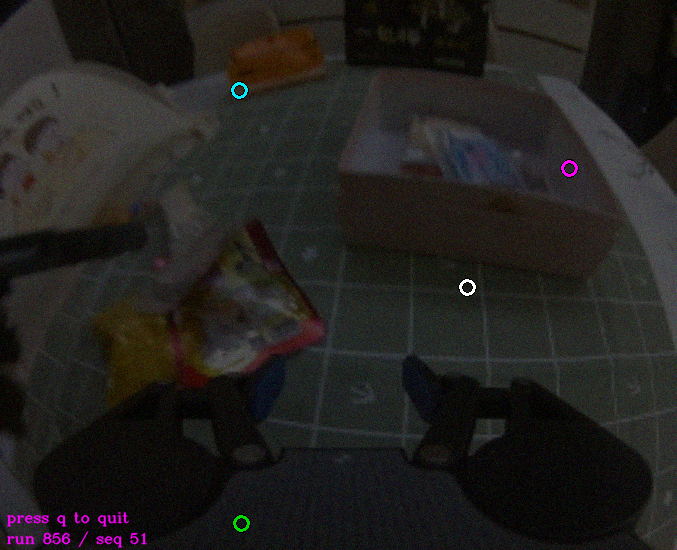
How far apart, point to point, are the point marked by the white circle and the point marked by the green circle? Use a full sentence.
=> In the real scene, the point marked by the white circle and the point marked by the green circle are separated by 198 mm, point to point.
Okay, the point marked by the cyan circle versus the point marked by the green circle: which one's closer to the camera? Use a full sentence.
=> Between the point marked by the cyan circle and the point marked by the green circle, the one more in the foreground is the point marked by the green circle.
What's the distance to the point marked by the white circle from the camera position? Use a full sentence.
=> Along the camera's viewing axis, the point marked by the white circle is 204 mm out.
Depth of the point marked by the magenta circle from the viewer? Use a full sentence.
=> In this image, the depth of the point marked by the magenta circle is roughly 220 mm.
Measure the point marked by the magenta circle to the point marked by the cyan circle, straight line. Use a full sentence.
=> In the real scene, the point marked by the magenta circle and the point marked by the cyan circle are separated by 457 mm, point to point.
